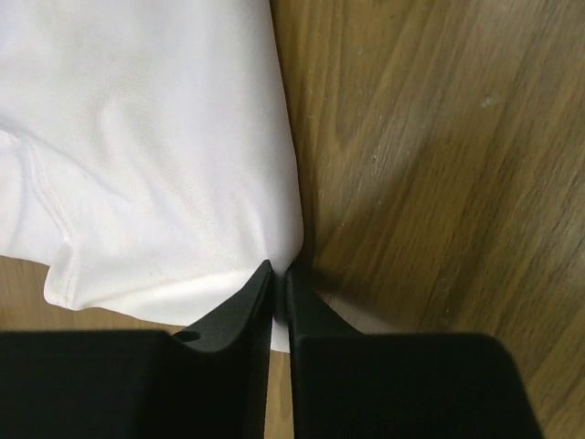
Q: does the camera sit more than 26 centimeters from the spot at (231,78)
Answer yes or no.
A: no
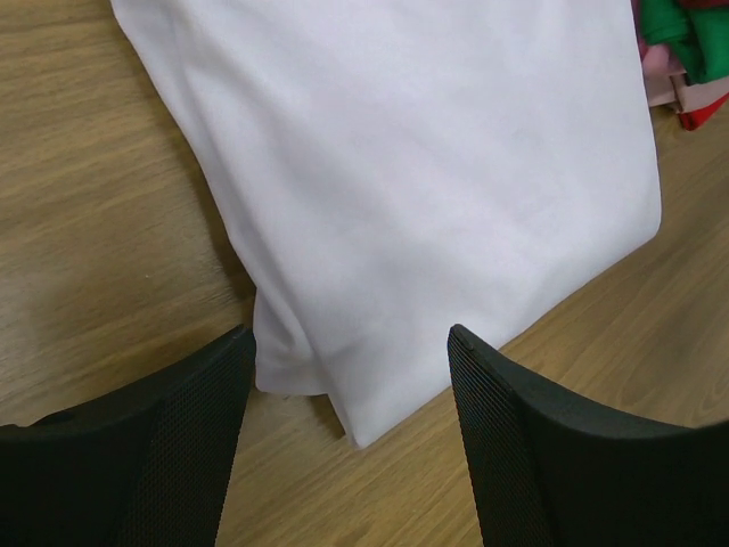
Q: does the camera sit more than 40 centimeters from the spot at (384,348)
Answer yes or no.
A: no
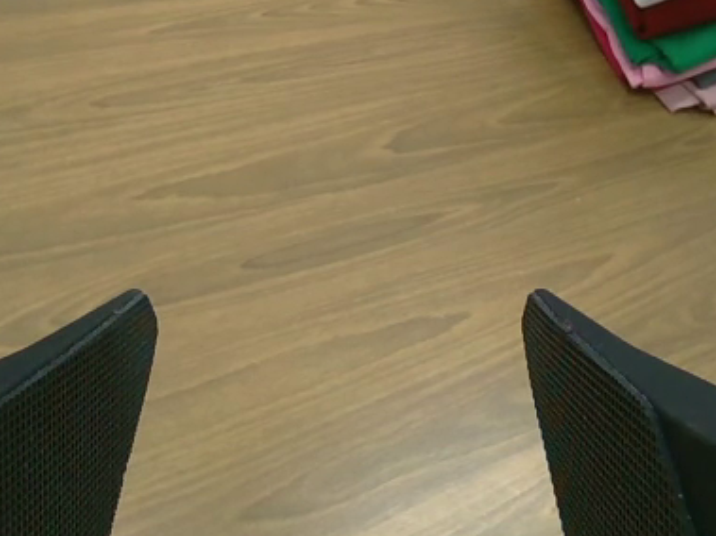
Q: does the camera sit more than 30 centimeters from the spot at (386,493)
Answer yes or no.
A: yes
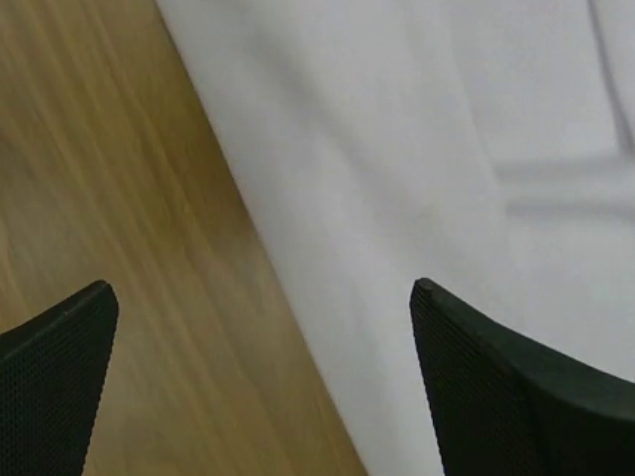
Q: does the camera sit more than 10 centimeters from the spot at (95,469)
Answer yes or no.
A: yes
